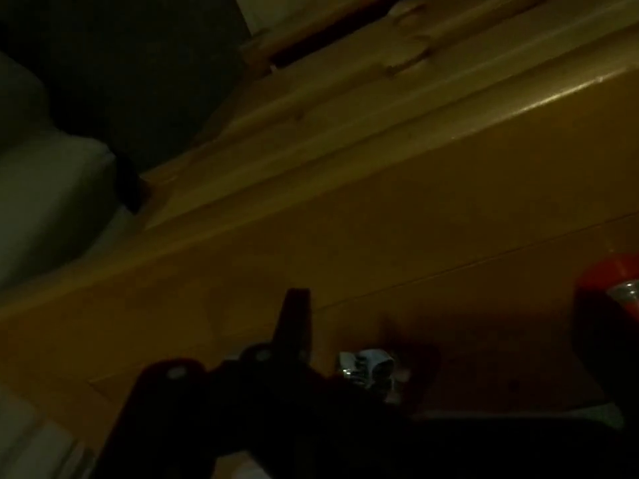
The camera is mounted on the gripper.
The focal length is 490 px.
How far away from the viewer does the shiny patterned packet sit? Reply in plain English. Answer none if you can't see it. 0.321 metres from the camera.
